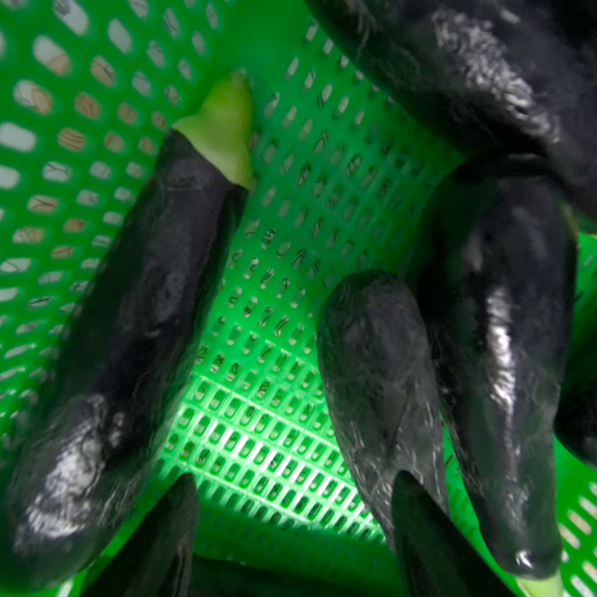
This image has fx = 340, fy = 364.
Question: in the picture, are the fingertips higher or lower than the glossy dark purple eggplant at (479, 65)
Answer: lower

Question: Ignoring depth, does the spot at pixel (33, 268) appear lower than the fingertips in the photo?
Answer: no

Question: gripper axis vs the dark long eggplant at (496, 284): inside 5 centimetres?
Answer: no

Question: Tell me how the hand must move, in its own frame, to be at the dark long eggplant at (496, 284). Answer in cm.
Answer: right by 5.2 centimetres, up by 5.2 centimetres, forward by 1.4 centimetres

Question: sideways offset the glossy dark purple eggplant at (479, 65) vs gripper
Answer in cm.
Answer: right by 4.4 centimetres

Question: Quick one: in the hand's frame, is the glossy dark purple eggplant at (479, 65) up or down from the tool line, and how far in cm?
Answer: up by 9.8 centimetres

